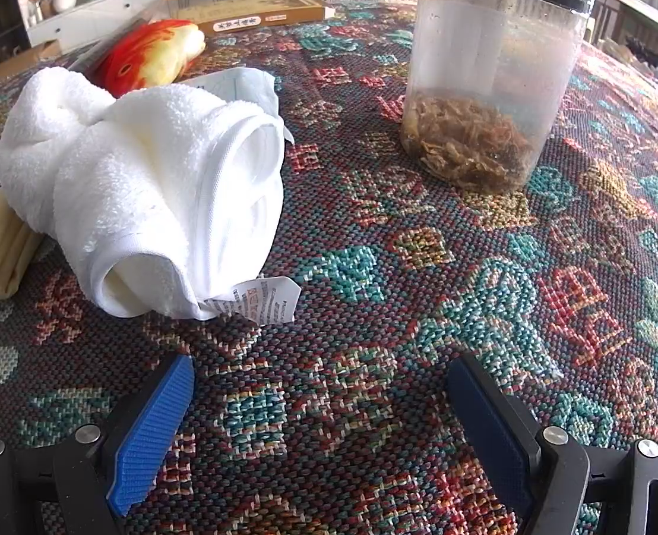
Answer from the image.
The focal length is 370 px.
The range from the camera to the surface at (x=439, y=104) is 6.2 in.
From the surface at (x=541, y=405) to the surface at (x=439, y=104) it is 5.4 in.
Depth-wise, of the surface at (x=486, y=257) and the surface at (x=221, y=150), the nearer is the surface at (x=221, y=150).
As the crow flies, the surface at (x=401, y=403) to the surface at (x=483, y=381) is 1.1 in.
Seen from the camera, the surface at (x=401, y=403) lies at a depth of 4.3 in.
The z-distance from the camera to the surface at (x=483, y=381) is 3.6 in.
